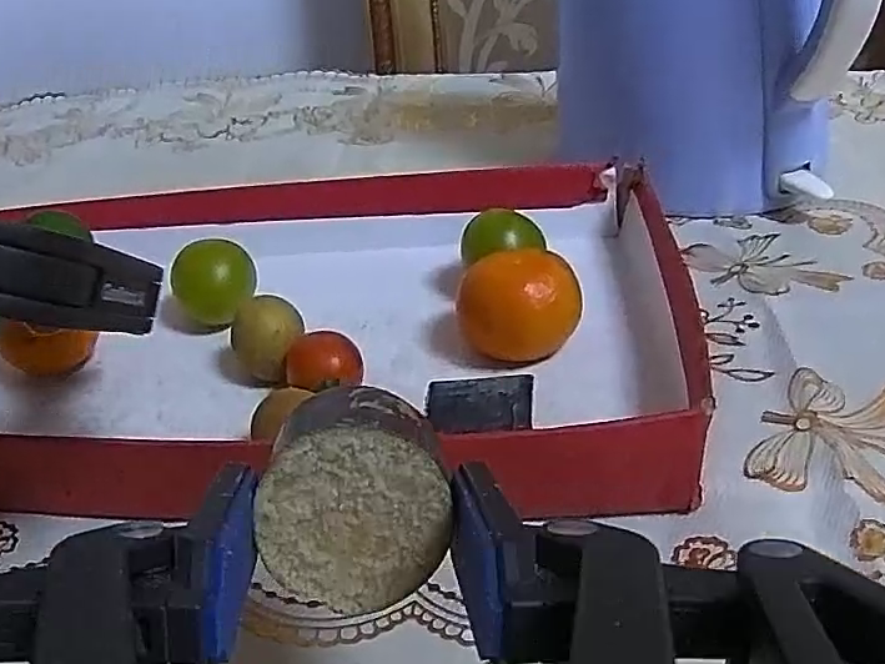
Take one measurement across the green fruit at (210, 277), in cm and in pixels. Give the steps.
Physical size ≈ 3.3 cm
Opposite edges: (185, 311), (237, 244)
Size in the image = √((237 − 185)² + (311 − 244)²) = 85 px
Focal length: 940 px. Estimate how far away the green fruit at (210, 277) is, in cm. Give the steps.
Distance = focal length × physical size ÷ size in the image = 940 × 3.3 ÷ 85 = 36.5 cm
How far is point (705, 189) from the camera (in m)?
0.423
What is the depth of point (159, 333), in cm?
37.4
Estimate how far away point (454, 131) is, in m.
0.584
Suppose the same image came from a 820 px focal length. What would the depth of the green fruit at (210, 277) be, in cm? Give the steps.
Distance = focal length × physical size ÷ size in the image = 820 × 3.3 ÷ 85 = 31.8 cm
